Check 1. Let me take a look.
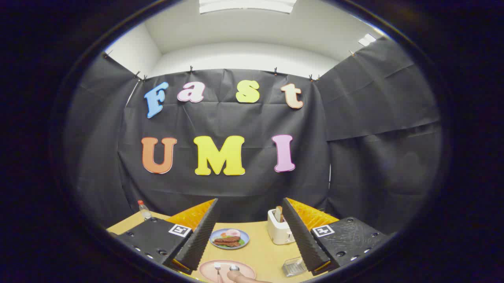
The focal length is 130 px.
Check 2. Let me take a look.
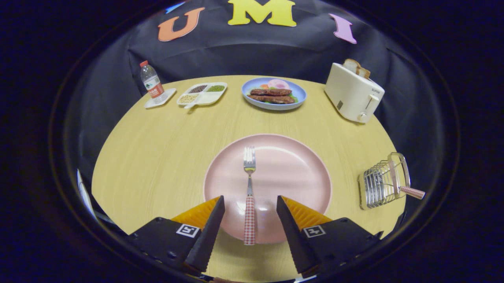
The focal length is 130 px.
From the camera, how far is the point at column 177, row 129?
0.281 metres
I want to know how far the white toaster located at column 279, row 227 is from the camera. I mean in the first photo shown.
0.407 metres
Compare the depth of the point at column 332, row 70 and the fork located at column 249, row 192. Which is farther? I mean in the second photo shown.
the point at column 332, row 70
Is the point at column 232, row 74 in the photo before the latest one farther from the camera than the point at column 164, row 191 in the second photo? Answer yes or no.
yes
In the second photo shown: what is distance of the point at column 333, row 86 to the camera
0.344 metres
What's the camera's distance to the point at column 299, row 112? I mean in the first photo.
0.919 metres
